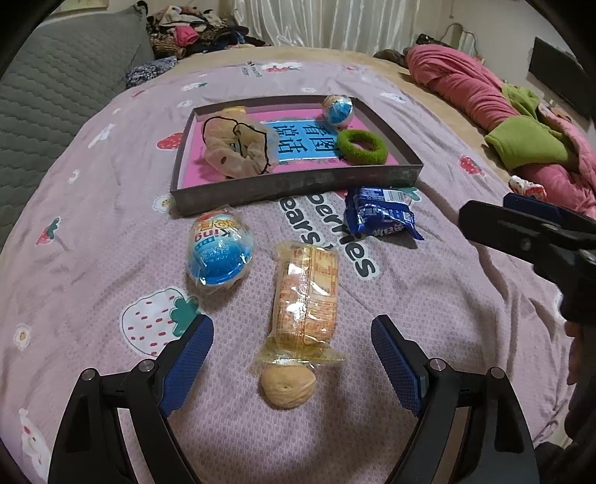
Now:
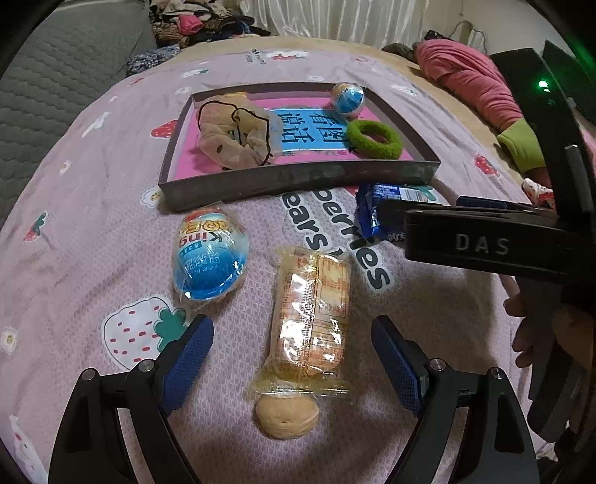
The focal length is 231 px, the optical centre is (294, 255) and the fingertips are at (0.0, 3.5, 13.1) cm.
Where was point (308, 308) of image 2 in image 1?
[303, 289]
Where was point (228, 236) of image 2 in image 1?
[236, 232]
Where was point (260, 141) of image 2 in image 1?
[259, 153]
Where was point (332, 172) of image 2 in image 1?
[323, 178]
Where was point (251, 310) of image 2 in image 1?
[256, 296]
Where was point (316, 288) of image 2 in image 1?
[309, 273]
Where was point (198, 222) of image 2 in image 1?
[210, 221]
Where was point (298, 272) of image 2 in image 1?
[294, 261]
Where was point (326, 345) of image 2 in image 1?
[319, 319]
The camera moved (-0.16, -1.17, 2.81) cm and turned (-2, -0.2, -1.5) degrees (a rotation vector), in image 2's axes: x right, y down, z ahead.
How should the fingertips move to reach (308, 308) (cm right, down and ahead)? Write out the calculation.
In image 1: (303, 289)
Lens distortion: small
With the camera's turn undone = (303, 289) rotated by (2, 0.2, 1.5) degrees = (303, 281)
Parallax in y = 281 - 308 = -27 px
Pixels from centre = 281 - 255 = 26 px
Depth = (focal length * move down - pixels from centre * move ahead) / parallax = (231 * (-1.17) - 26 * 2.81) / (-27) = (-270.27 - 73.06) / (-27) = -343.33 / (-27) = 12.7 cm
Right of the camera = (x - centre x) * depth / focal length = (308 - 294) * 12.7 / 231 = 0.8 cm
Down from the camera = (y - centre y) * depth / focal length = (308 - 255) * 12.7 / 231 = 2.9 cm
From the fingertips = (right, down, depth) - fingertips = (0.8, 2.9, 12.7) - (0.0, 3.5, 13.1) = (0.8, -0.6, -0.4) cm
If I closed now, would that point be between the fingertips? yes
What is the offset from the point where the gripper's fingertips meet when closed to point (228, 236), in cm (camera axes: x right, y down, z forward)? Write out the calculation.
In image 1: (236, 232)
Lens distortion: small
With the camera's turn undone = (236, 232) rotated by (2, 0.2, 1.5) degrees = (237, 222)
Parallax in y = 222 - 236 = -14 px
Pixels from centre = 222 - 255 = -33 px
Depth = (focal length * move down - pixels from centre * move ahead) / parallax = (231 * (-1.17) - (-33) * 2.81) / (-14) = (-270.27 - (-92.73)) / (-14) = -177.54 / (-14) = 12.7 cm
Right of the camera = (x - centre x) * depth / focal length = (228 - 294) * 12.7 / 231 = -3.6 cm
Down from the camera = (y - centre y) * depth / focal length = (236 - 255) * 12.7 / 231 = -1.0 cm
From the fingertips = (right, down, depth) - fingertips = (-3.6, -1.0, 12.7) - (0.0, 3.5, 13.1) = (-3.6, -4.5, -0.4) cm
If I closed now, would that point be between the fingertips? no
